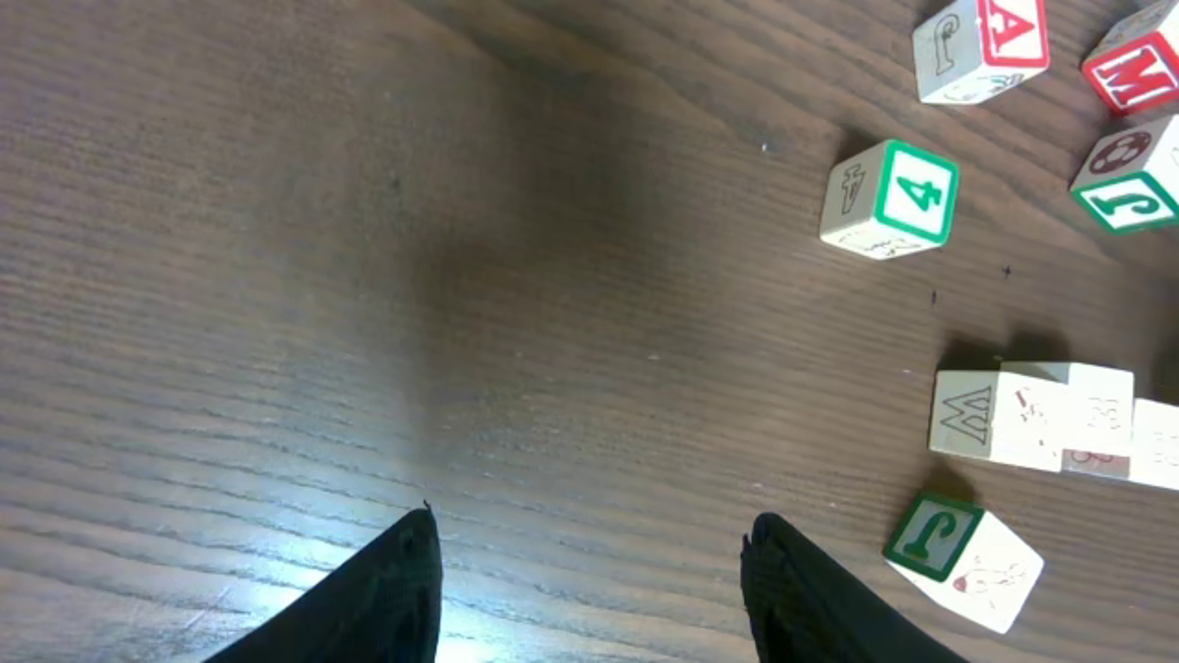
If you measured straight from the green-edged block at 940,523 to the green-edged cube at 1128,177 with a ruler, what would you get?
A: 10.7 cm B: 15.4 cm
B
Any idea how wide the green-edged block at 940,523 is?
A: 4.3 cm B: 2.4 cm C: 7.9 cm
B
